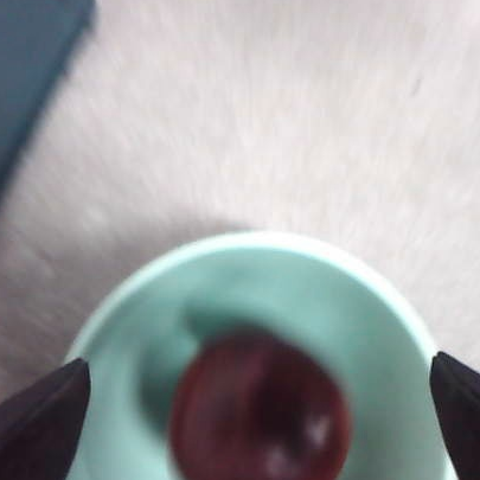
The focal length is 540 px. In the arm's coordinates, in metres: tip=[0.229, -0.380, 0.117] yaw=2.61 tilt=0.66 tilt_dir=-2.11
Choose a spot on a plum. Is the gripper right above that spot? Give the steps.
Plum: pixel (261, 424)
Where the gripper would land: (265, 380)
Error right in the picture ≈ -0.001 m
Error up in the picture ≈ -0.012 m
Picture right, in the arm's axes = (cos(yaw), sin(yaw)) = (cos(2.61), sin(2.61)) = (-0.862, 0.507)
Picture up, in the arm's axes = (-sin(yaw), cos(yaw)) = (-0.507, -0.862)
Move = error right × picture right + error up × picture up = -0.001 × (-0.862, 0.507) + (-0.012) × (-0.507, -0.862) = (0.007, 0.010) m
Goal = tip + move = (0.229, -0.380) + (0.007, 0.010) = (0.236, -0.370) m
Distance to move = √(0.007² + 0.010²) = 0.012 m
Lined up (within 0.02 m)? 0.012 < 0.02, so yes
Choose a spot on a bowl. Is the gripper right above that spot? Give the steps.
Bowl: pixel (390, 324)
Where the gripper would land: (265, 380)
Error right in the picture ≈ 0.040 m
Error up in the picture ≈ 0.018 m
Picture right, in the arm's axes = (cos(yaw), sin(yaw)) = (cos(2.61), sin(2.61)) = (-0.862, 0.507)
Picture up, in the arm's axes = (-sin(yaw), cos(yaw)) = (-0.507, -0.862)
Move = error right × picture right + error up × picture up = 0.040 × (-0.862, 0.507) + 0.018 × (-0.507, -0.862) = (-0.044, 0.005) m
Goal = tip + move = (0.229, -0.380) + (-0.044, 0.005) = (0.185, -0.375) m
Distance to move = √((-0.044)² + 0.005²) = 0.044 m
Lined up (within 0.02 m)? 0.044 ≥ 0.02, so no
